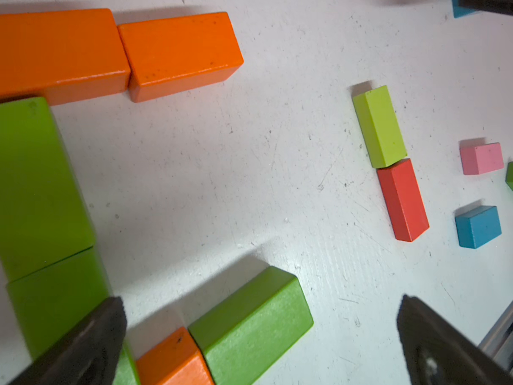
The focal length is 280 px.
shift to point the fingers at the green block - 0.3 centimetres to the left, then 4.9 centimetres down
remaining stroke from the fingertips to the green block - 2.7 centimetres
